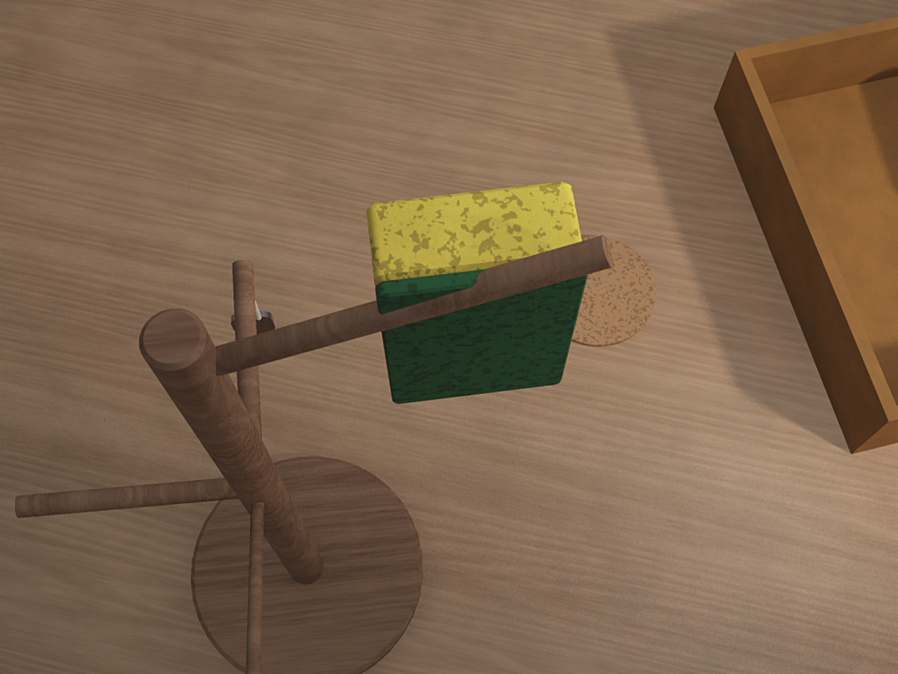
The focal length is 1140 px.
By what amount is point x=156, y=222 deeper than point x=346, y=616? No need to be exact.
Answer: I'd say 0.13 m.
How much distance separates the camera from the sponge at x=452, y=262? No need to be exact.
Answer: It's 0.38 m away.
Please report the distance between the lens and point x=819, y=344. No need to be exact.
Answer: It's about 0.82 m away.
What is the distance between the camera and point x=367, y=500? No need to be exact.
Answer: Point x=367, y=500 sits about 0.78 m away.
please estimate depth for point x=269, y=557
No need to be exact.
Answer: About 0.77 m from the camera.
Please tell me the depth of point x=758, y=670 as seen from the camera. No need to be exact.
Answer: 0.76 m from the camera.
Depth reading at point x=206, y=311? No need to be exact.
Answer: The camera is 0.85 m from point x=206, y=311.
